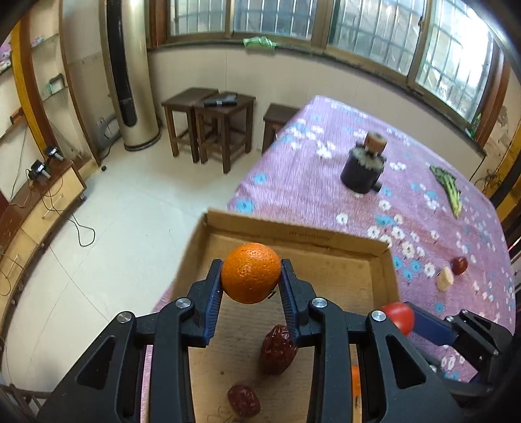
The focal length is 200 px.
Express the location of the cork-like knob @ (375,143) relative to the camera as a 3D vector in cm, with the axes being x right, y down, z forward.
(17.9, -10.0, 23.5)

